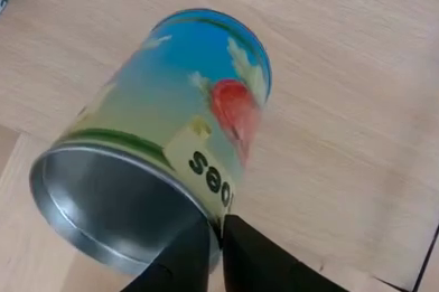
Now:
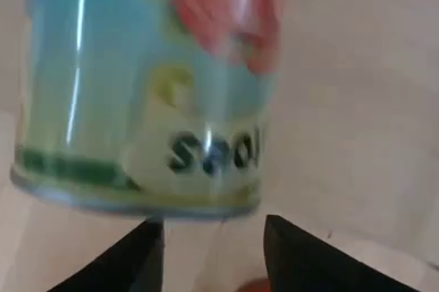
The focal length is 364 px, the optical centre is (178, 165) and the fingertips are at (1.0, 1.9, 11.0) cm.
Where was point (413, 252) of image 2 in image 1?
[366, 270]
